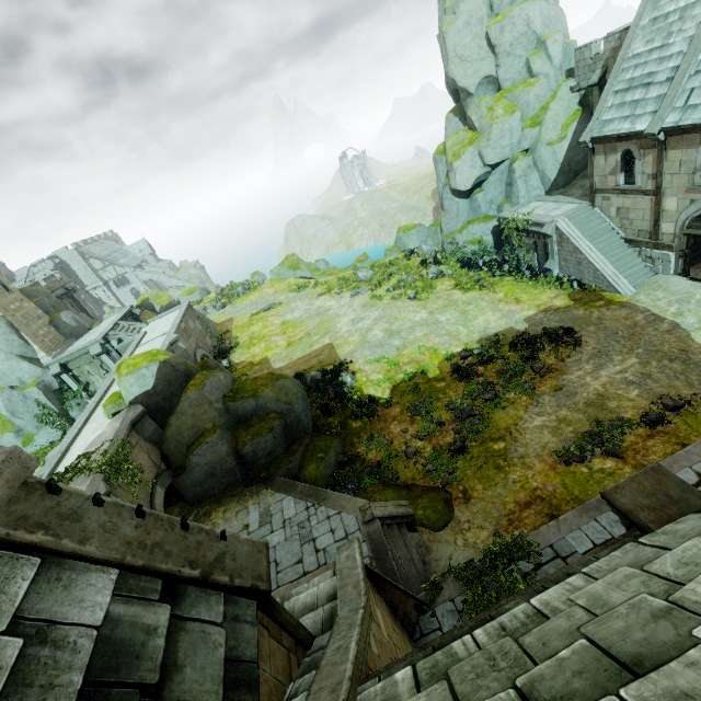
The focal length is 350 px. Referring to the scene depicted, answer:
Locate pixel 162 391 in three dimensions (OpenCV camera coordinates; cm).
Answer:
(-949, 207, 1770)

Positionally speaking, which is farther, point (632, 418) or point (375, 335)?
point (375, 335)

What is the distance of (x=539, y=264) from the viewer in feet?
82.7

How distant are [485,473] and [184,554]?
12469mm

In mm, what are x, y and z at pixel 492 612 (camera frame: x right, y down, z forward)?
(1633, 3020, 4035)

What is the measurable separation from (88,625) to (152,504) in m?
13.6

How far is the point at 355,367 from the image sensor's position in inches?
859

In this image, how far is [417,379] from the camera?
19766 mm

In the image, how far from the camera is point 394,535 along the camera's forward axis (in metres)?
12.9

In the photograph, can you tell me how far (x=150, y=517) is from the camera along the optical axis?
4488 millimetres

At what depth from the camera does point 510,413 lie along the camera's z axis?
52.4 ft

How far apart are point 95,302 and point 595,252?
77412mm

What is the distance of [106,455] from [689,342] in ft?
82.8

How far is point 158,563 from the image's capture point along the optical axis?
4094 mm

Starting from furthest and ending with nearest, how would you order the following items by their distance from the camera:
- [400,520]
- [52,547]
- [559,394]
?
[559,394] → [400,520] → [52,547]

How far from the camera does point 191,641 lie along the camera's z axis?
12.5 ft

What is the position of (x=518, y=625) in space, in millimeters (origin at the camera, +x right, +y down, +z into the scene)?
(1696, 2778, 3535)

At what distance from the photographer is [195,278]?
72062 millimetres

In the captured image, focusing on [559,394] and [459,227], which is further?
[459,227]

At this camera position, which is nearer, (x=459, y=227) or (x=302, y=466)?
(x=302, y=466)

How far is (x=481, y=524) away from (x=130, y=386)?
16.7 meters

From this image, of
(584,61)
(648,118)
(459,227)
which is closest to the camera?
(648,118)

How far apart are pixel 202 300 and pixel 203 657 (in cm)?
4781
